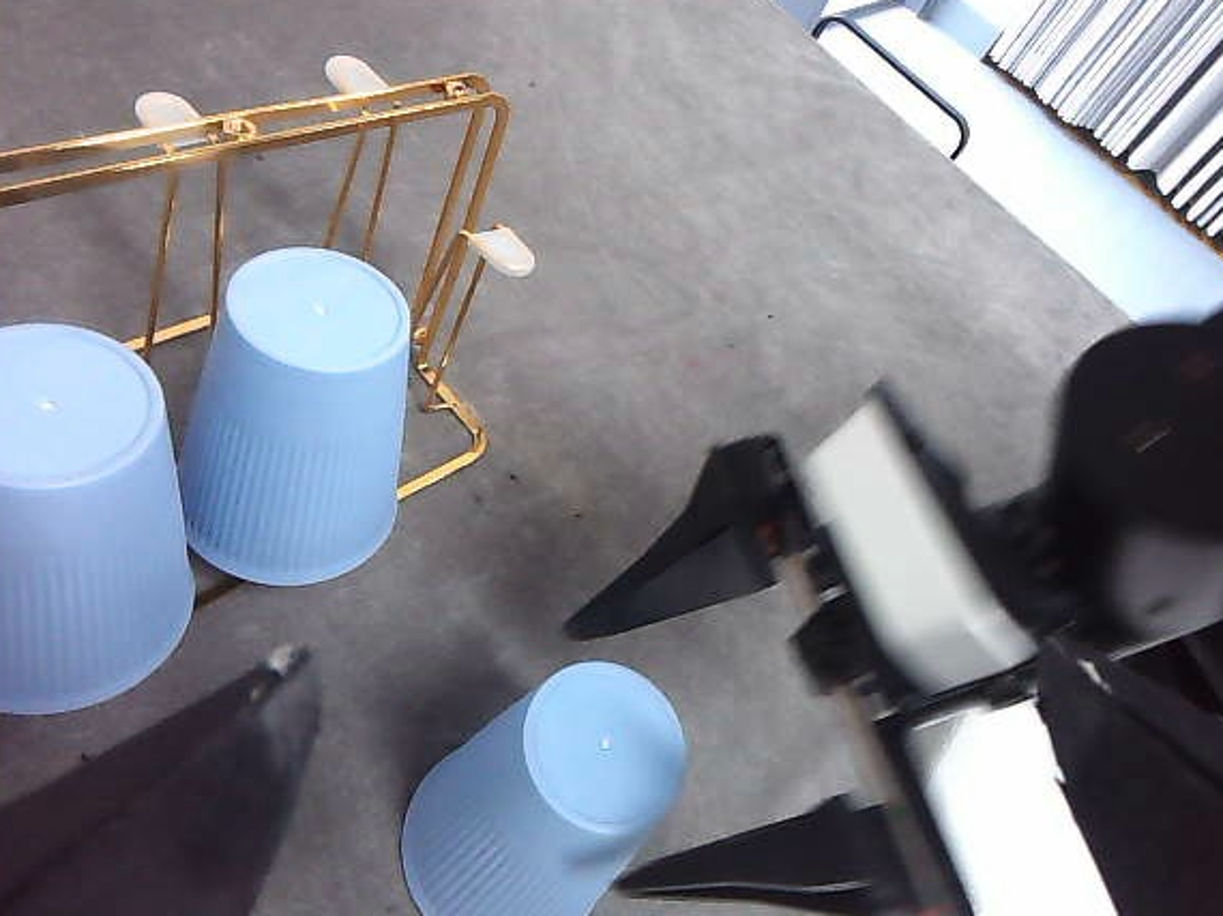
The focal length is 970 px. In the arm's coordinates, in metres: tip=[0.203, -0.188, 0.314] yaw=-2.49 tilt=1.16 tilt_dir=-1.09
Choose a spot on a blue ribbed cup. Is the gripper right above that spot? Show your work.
Blue ribbed cup: pixel (86, 580)
Where the gripper would land: below the picture
Gap right in the picture ≈ -0.115 m
Gap up in the picture ≈ 0.099 m
Picture right, in the arm's axes = (cos(yaw), sin(yaw)) = (cos(-2.49), sin(-2.49)) = (-0.795, -0.606)
Picture up, in the arm's axes = (-sin(yaw), cos(yaw)) = (0.606, -0.795)
Move = gap right × picture right + gap up × picture up = -0.115 × (-0.795, -0.606) + 0.099 × (0.606, -0.795) = (0.151, -0.009) m
Target = tip + move = (0.203, -0.188) + (0.151, -0.009) = (0.354, -0.197) m
Distance to move = √(0.151² + (-0.009)²) = 0.151 m
Lined up (within 0.02 m)? 0.151 ≥ 0.02, so no
